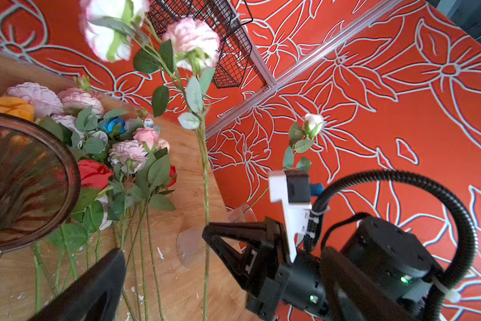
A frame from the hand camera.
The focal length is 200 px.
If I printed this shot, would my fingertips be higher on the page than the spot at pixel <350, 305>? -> yes
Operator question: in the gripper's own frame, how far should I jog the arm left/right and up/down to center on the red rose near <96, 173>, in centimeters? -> left: 20.2 cm, down: 10.2 cm
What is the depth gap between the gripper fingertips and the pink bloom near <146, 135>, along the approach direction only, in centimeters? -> 36.1 cm
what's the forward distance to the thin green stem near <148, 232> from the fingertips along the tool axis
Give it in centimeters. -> 26.7 cm
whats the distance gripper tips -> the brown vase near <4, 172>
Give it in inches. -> 7.8 in
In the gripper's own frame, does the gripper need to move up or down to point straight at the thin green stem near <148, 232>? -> down
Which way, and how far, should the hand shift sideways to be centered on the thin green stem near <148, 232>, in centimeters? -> left: 16.4 cm
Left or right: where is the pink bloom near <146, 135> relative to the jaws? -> left
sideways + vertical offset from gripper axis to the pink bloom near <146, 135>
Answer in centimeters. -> left: 16.8 cm, down: 10.5 cm
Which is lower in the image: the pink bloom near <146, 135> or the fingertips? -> the fingertips
